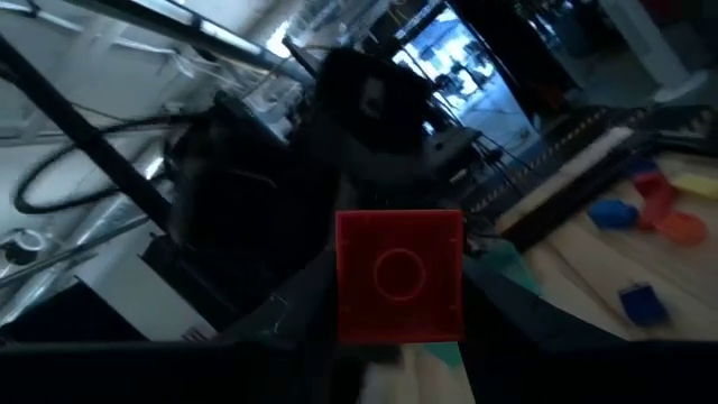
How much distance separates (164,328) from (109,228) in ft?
4.468

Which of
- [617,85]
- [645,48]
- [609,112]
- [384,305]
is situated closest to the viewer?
[384,305]

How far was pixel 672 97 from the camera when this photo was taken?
2339 millimetres

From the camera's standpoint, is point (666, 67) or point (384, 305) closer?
point (384, 305)

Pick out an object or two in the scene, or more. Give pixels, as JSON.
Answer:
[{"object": "round ring", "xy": [397, 271]}]

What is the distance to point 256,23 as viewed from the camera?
12.859 feet

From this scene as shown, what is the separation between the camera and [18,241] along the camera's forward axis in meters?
3.868

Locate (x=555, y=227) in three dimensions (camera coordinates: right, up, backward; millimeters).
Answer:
(336, -40, -627)

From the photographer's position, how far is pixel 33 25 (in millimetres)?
2467

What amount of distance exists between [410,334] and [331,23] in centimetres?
462.5

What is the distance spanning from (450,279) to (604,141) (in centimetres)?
81.1

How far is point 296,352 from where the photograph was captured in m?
0.059

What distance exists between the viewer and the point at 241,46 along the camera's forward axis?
3.025 metres

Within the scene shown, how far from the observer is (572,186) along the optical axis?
2.165ft

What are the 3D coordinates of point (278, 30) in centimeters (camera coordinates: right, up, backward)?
(-92.4, 192.2, -402.2)

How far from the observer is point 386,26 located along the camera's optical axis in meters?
4.118

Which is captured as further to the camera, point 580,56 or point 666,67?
point 580,56

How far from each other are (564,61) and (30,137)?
4.778 meters
